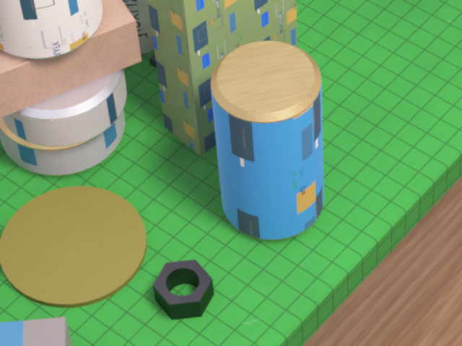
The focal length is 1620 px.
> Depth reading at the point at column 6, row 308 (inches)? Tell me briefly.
Estimated at 39.8 in.
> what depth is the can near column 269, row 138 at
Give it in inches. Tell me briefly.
Roughly 37.5 in from the viewpoint.
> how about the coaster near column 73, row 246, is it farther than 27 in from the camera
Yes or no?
Yes.
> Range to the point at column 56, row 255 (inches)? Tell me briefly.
40.6 in or so.
